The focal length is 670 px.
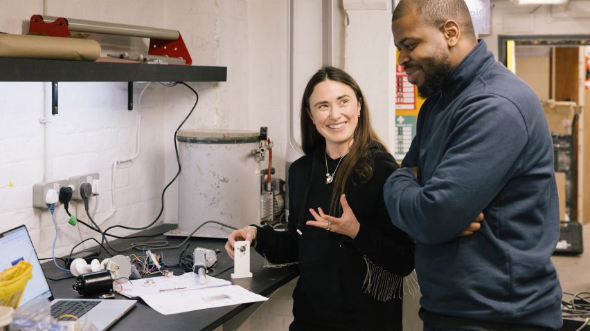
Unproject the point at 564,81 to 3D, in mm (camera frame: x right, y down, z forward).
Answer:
(3202, -997, 7945)

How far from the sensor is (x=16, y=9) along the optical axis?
2281mm

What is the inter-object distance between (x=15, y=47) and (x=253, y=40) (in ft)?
5.71

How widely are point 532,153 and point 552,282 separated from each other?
329 mm

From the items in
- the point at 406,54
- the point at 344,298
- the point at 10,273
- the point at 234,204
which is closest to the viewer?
the point at 10,273

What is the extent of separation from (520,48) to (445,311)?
7278 mm

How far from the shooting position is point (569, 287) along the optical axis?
5.45m

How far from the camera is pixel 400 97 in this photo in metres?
3.62

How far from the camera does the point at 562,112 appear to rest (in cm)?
747

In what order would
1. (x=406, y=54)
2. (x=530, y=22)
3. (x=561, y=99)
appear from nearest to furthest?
(x=406, y=54), (x=530, y=22), (x=561, y=99)

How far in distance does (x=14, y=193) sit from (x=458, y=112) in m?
1.59

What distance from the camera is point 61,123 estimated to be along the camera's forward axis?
102 inches

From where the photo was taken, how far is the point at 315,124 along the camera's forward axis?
7.73ft

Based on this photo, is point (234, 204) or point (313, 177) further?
point (234, 204)

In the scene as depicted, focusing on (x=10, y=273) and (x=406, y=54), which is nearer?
(x=10, y=273)

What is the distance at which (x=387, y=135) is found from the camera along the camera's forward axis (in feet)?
10.4

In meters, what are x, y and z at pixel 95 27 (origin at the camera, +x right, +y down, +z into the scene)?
(-0.74, -0.51, 2.47)

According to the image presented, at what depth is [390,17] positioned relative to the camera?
317 centimetres

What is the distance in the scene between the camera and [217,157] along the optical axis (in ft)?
9.47

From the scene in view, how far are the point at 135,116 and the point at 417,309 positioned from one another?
156 centimetres

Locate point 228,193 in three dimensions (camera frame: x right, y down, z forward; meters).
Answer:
(-0.29, 0.12, 2.91)

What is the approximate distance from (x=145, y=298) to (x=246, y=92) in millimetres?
1646

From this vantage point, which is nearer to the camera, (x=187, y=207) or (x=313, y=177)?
(x=313, y=177)
